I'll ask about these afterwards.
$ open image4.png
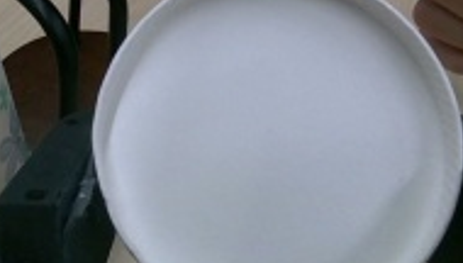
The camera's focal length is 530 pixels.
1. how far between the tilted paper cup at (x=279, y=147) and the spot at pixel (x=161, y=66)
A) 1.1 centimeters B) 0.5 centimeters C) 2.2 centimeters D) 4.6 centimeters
C)
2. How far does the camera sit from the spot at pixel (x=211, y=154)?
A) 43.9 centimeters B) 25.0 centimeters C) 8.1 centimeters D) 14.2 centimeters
C)
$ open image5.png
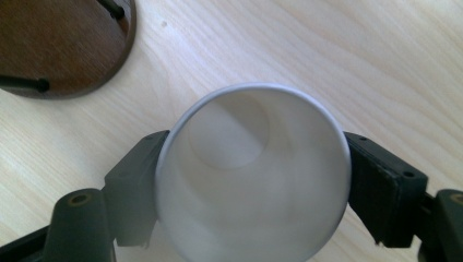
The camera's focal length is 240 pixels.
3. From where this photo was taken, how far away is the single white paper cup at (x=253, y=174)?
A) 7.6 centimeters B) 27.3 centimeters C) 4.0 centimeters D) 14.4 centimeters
D)
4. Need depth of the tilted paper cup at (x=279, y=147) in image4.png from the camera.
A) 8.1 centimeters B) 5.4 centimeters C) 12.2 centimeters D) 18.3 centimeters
A)
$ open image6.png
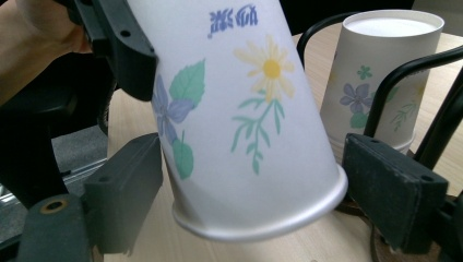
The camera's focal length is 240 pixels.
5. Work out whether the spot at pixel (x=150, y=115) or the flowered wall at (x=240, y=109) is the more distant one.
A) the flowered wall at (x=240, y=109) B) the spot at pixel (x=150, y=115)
B)
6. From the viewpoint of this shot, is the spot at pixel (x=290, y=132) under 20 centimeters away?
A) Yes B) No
A)
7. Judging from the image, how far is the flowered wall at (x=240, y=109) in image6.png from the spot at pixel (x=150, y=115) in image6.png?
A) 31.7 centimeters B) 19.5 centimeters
A)
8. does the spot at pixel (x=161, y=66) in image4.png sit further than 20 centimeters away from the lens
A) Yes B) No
B)
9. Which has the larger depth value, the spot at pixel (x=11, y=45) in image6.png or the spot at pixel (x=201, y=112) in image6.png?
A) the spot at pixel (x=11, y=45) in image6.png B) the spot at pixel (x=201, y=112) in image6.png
A)
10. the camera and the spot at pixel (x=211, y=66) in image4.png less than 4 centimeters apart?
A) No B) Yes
A)
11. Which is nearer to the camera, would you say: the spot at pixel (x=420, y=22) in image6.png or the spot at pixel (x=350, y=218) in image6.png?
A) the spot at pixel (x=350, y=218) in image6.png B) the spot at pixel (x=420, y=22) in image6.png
B)
